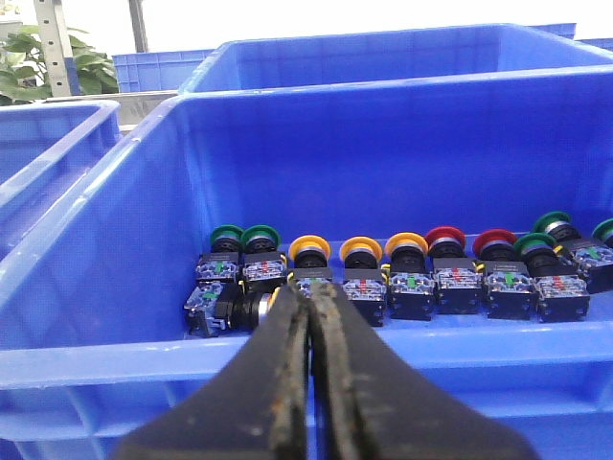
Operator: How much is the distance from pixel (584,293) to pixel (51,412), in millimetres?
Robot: About 355 millimetres, straight-line.
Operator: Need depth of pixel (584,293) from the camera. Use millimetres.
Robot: The depth is 357 millimetres.
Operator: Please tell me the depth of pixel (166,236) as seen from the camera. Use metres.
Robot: The depth is 0.357 metres.
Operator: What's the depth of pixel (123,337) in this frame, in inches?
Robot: About 10.8 inches.
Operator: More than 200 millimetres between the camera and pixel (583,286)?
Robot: Yep.
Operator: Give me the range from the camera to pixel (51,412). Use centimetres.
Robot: It's roughly 16.5 centimetres from the lens.
